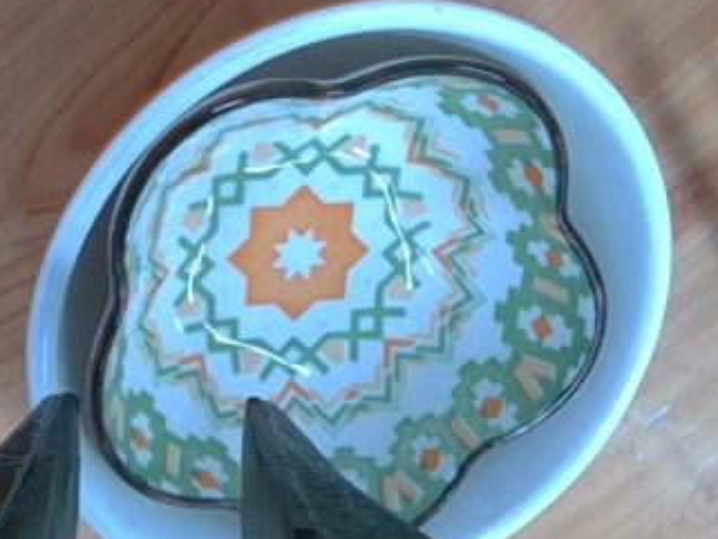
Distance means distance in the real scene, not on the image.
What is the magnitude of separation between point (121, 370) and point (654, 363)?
157mm

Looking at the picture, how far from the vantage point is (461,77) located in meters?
0.176

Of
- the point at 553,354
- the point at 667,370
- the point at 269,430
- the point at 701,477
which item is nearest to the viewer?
the point at 269,430

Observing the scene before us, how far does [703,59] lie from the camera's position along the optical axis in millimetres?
242

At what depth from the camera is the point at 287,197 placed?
19.8 cm

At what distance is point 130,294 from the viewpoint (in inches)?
6.83

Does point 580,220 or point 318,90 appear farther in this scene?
point 580,220

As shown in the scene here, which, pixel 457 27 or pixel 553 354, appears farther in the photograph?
pixel 553 354

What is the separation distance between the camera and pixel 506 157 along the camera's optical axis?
0.628ft

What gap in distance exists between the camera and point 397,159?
19.9 centimetres

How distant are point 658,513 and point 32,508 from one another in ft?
0.810

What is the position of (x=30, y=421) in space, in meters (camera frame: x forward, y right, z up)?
(0.119, -0.042, -0.020)

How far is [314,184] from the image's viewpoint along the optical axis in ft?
0.651

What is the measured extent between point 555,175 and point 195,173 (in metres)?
0.067

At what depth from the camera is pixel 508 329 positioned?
20.8 centimetres

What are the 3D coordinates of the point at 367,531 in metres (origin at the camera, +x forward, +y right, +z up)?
(0.093, 0.000, -0.025)

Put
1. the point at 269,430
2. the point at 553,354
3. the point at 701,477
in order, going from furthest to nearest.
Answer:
the point at 701,477
the point at 553,354
the point at 269,430

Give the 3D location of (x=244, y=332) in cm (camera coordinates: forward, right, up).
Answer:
(20.5, -2.5, -1.3)

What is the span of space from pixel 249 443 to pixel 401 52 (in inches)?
2.86

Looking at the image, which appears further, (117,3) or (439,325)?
(439,325)

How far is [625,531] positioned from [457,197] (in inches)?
5.81

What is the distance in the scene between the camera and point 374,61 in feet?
0.538
